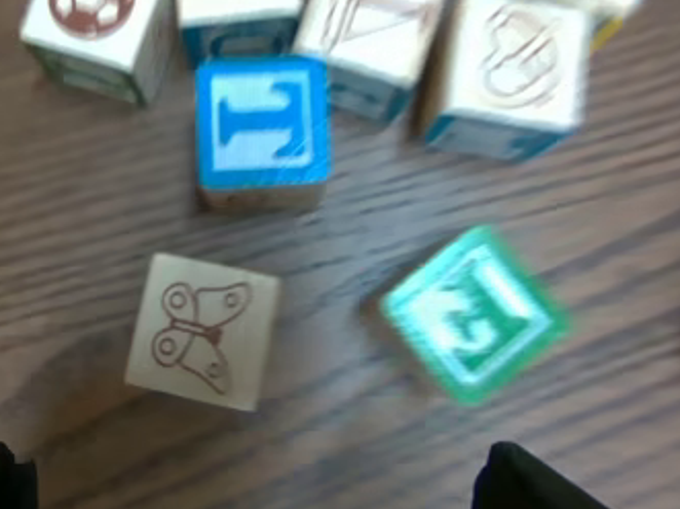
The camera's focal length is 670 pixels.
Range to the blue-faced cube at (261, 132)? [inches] 6.0
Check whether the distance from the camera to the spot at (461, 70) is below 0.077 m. no
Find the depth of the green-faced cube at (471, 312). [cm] 15.2
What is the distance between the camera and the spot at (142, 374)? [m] 0.144
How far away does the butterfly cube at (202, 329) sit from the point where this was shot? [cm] 14.6
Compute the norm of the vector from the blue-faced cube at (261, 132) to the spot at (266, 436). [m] 0.079
